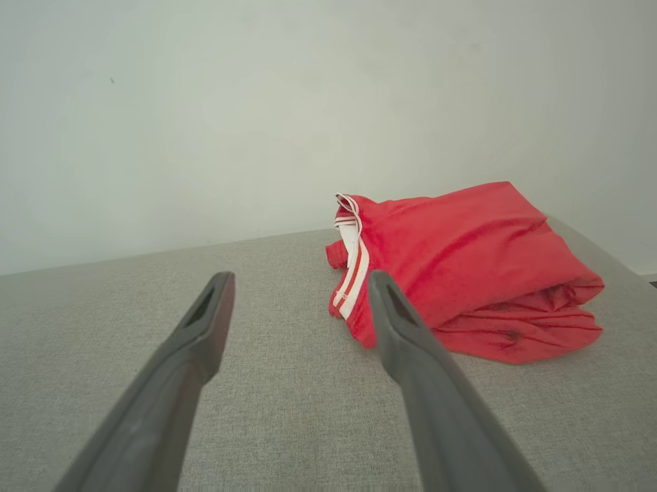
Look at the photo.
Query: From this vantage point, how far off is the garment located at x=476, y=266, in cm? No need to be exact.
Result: 26 cm.
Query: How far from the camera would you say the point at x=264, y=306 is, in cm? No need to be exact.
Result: 33 cm.
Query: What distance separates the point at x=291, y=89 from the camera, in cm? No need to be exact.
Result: 52 cm.
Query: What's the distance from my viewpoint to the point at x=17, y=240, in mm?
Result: 633 mm.
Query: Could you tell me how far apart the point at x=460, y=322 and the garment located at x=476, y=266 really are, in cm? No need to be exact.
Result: 4 cm.
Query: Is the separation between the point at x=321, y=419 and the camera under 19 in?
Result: Yes.
